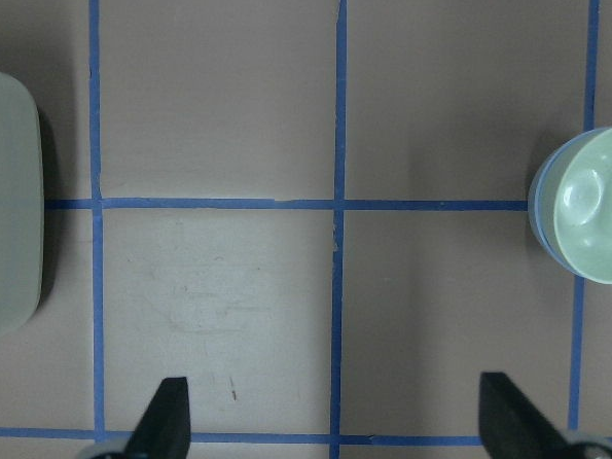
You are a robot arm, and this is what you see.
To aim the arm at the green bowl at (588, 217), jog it 10.5 inches right and 0.8 inches up.
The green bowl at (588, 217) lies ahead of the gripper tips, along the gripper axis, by 11.8 inches.
